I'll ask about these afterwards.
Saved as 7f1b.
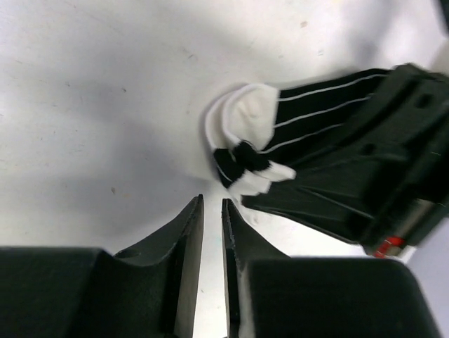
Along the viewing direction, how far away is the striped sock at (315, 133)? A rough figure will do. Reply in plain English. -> 20cm, roughly.
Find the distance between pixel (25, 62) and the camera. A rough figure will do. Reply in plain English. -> That's 10cm.
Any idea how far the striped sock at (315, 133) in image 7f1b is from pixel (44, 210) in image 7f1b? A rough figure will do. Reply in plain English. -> Around 17cm, point to point.
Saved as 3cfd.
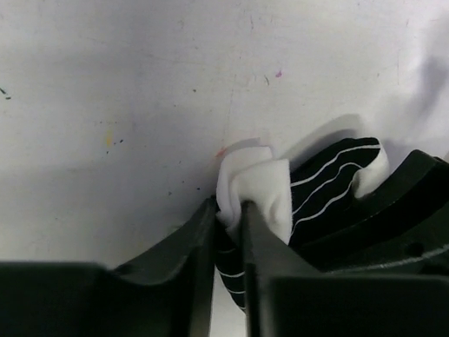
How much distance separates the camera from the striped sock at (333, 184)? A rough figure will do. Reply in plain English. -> Roughly 18cm from the viewpoint.
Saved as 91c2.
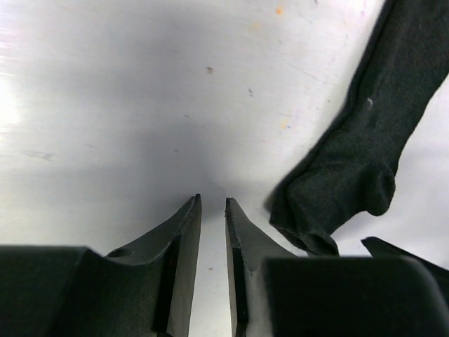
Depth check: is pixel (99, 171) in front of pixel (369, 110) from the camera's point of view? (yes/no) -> Yes.
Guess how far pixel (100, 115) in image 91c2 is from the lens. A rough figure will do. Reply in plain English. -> Estimated at 11cm.
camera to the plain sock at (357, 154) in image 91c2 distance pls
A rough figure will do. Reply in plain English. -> I'd say 19cm.
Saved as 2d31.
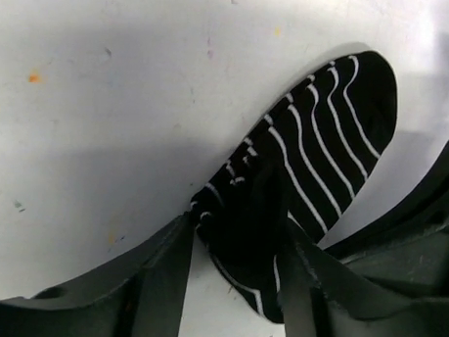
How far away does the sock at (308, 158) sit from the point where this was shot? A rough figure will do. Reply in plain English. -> Somewhere near 17cm.
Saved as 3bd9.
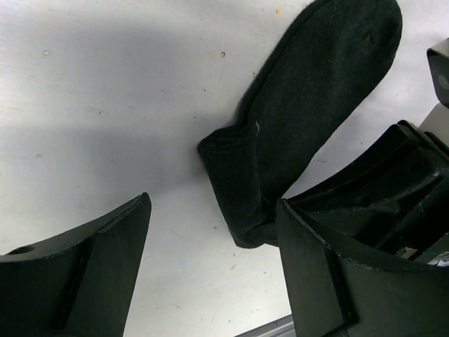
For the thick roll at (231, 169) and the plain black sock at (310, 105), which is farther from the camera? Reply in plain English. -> The plain black sock is further.
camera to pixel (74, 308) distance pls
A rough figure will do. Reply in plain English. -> I'd say 8cm.
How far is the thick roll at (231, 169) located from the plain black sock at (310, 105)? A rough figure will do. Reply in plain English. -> Roughly 8cm.
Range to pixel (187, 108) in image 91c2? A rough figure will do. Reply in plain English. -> Pixel (187, 108) in image 91c2 sits about 13cm away.
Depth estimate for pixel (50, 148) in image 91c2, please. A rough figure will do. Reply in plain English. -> Maybe 11cm.
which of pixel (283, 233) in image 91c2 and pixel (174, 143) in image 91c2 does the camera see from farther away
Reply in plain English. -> Pixel (283, 233) in image 91c2.
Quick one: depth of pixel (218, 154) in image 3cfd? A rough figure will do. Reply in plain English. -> It's about 15cm away.
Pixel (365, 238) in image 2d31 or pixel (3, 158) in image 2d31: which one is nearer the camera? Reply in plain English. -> Pixel (3, 158) in image 2d31 is the nearer one.
